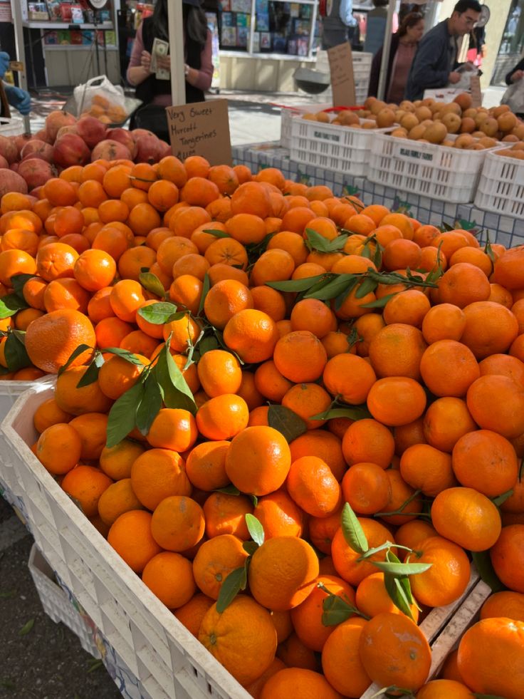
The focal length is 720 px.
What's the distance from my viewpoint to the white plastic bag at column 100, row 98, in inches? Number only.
157.1

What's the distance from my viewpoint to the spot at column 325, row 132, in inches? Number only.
141.5

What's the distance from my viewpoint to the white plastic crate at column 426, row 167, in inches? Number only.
129.9

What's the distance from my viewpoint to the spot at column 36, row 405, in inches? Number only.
80.5

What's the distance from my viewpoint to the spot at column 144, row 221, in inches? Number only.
93.6

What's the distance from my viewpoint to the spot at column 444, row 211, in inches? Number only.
130.8

